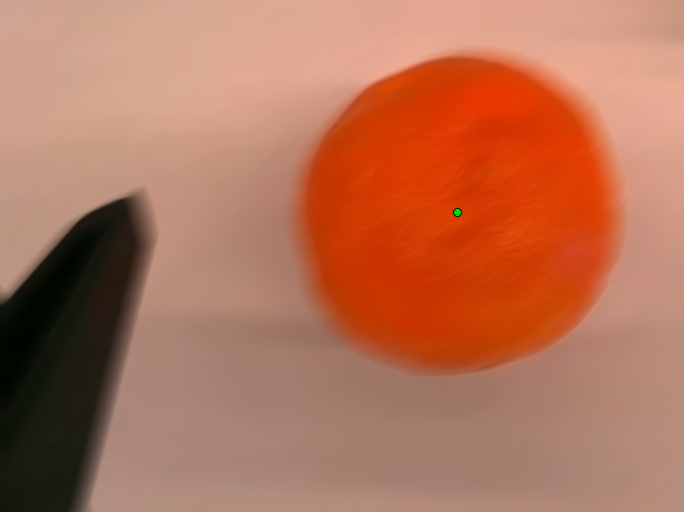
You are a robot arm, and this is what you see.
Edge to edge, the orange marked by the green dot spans 6.9 cm.
